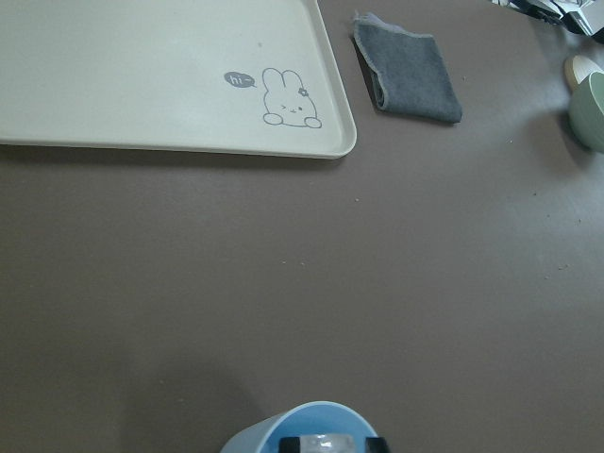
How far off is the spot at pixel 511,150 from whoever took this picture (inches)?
21.7 in
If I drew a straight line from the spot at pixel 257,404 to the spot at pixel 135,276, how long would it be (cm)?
11.3 cm
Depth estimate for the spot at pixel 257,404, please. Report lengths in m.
0.282 m
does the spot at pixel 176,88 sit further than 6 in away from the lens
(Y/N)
Y
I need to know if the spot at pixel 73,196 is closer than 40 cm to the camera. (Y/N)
Y
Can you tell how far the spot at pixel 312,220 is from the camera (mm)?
361 mm
